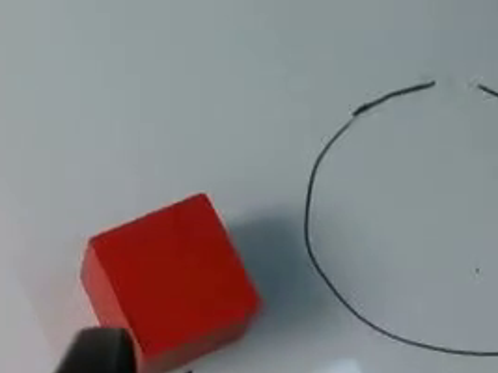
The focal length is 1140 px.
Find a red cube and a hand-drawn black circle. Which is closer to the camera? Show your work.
Red cube: at (166, 278), depth ~ 40.2 cm
Hand-drawn black circle: at (415, 88), depth ~ 51.8 cm
Depths: 40.2 < 51.8
Closer to the camera: red cube
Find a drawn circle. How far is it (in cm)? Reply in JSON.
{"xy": [465, 232], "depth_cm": 48.8}
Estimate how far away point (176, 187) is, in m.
0.48
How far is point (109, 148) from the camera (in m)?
0.48
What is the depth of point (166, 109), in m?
0.49
